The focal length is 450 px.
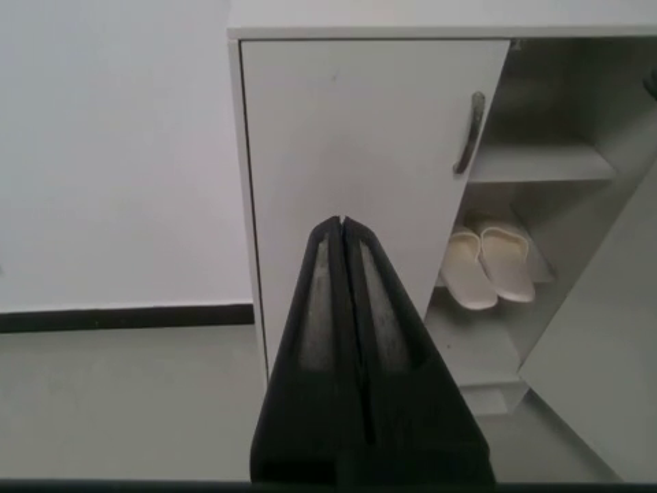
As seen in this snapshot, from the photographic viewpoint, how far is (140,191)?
798mm

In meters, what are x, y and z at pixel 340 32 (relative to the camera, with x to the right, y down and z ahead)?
(0.009, -0.179, 0.379)

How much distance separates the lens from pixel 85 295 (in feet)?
3.151

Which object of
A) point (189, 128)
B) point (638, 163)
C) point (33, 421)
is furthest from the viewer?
point (33, 421)

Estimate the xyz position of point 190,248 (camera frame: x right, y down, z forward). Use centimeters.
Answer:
(-28.1, 0.4, 90.4)

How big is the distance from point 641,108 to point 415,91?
340mm

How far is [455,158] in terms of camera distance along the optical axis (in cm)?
48.9

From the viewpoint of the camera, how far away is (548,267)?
2.568 ft

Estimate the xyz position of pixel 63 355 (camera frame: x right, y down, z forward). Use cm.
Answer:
(-60.1, 24.7, 98.4)

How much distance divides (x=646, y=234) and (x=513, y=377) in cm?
38.6

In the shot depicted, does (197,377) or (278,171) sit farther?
(197,377)

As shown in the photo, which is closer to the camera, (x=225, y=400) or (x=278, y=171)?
(x=278, y=171)

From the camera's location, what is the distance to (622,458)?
717 millimetres

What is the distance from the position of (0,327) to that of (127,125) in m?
0.645

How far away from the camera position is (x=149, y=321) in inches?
40.33

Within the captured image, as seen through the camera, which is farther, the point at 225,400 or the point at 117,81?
the point at 225,400

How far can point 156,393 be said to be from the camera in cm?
93.9

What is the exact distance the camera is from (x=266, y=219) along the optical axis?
0.507 meters

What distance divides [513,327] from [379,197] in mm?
541

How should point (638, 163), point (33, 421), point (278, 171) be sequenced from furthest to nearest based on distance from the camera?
point (33, 421), point (638, 163), point (278, 171)

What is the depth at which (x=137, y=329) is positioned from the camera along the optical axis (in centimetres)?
104.2

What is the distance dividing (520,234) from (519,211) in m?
0.117

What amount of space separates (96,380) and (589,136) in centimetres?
103.2
